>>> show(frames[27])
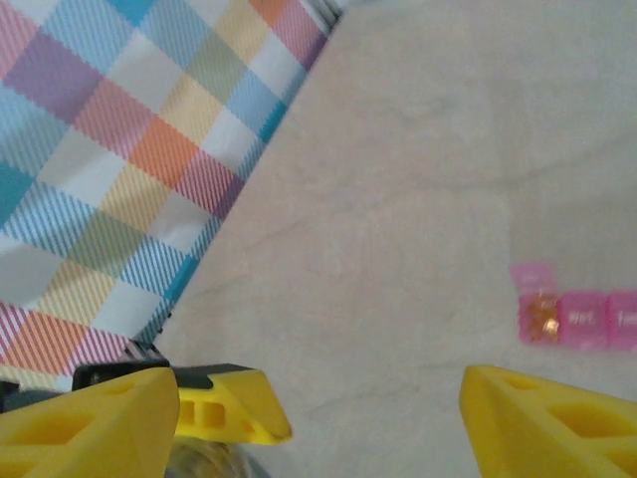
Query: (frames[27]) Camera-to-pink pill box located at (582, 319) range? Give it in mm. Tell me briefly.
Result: Maybe 276 mm.
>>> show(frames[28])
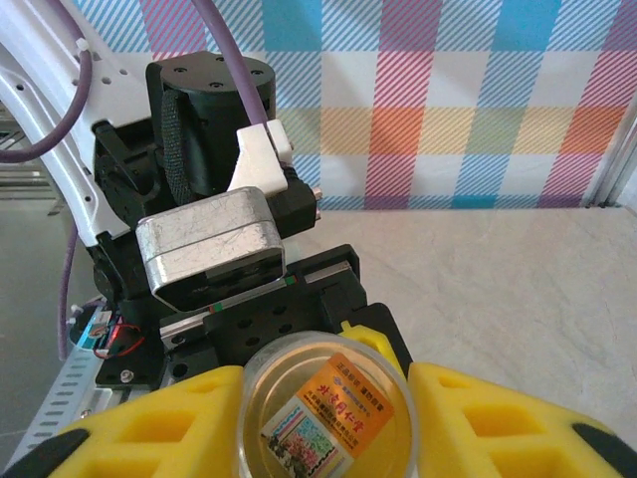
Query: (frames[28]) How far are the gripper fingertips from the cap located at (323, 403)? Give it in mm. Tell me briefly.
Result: 8 mm.
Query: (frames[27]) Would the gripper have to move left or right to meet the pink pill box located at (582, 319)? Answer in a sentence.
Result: Pretty sure it's right.
